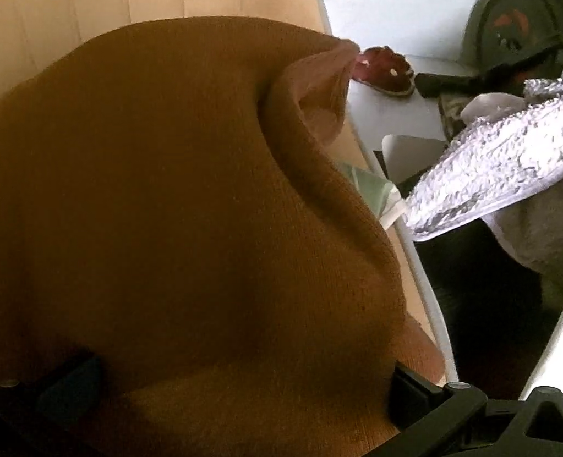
Prompt: What's the 3D distance the red slipper at (381, 69) to the grey towel at (518, 154)? In mm, please. No need to be exact. Reply in plain English.
Response: As the crow flies, the red slipper at (381, 69) to the grey towel at (518, 154) is 1095 millimeters.

Prompt: Say the depth of the grey towel at (518, 154). In mm, please. No need to be exact. Reply in plain English.
Response: From the viewpoint of this photo, the grey towel at (518, 154) is 257 millimeters away.

Prompt: How much distance separates the camera from pixel (438, 94)? In mm, please. No need to be exact. Reply in plain English.
Response: As far as I can tell, pixel (438, 94) is 1213 millimeters from the camera.

Prompt: Guess how far the red slipper at (381, 69) is from the lens. In mm, please. No need to be exact. Reply in plain English.
Response: Relative to the camera, the red slipper at (381, 69) sits at a depth of 1238 millimeters.

Prompt: Report the depth value at pixel (218, 271). In mm, please. No need to be exact. Reply in plain English.
Response: Pixel (218, 271) appears at a camera distance of 125 millimeters.

Prompt: How far back from the lens is pixel (266, 266)? In mm, please. No need to be exact. Reply in plain English.
Response: The range from the camera to pixel (266, 266) is 122 millimeters.

Prompt: Please give distance of pixel (218, 271) from pixel (174, 93). In mm, please. No need to be exact. Reply in plain English.
Response: Measured in 3D, the distance from pixel (218, 271) to pixel (174, 93) is 70 millimeters.

Prompt: Tell me how far into the scene pixel (473, 44) sits, measured from the camera. In mm, please. No need to be exact. Reply in plain English.
Response: Pixel (473, 44) appears at a camera distance of 1297 millimeters.

